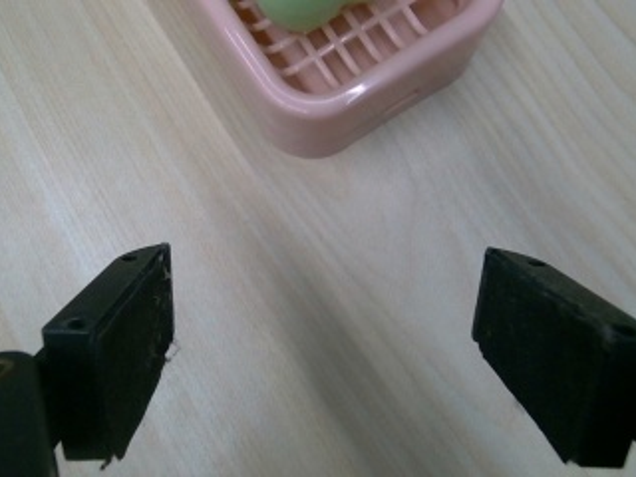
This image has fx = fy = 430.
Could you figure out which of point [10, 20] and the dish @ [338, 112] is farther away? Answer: Farther: point [10, 20]
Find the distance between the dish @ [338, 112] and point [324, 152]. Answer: The distance is about 27 mm.
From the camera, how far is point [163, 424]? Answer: Point [163, 424] sits about 146 mm away.
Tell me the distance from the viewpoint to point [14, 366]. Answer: 60 mm.
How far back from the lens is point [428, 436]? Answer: Point [428, 436] sits about 150 mm away.
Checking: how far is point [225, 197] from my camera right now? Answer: Roughly 155 mm.
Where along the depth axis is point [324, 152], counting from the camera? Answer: That's 153 mm.
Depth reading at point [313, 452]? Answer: Close to 147 mm.
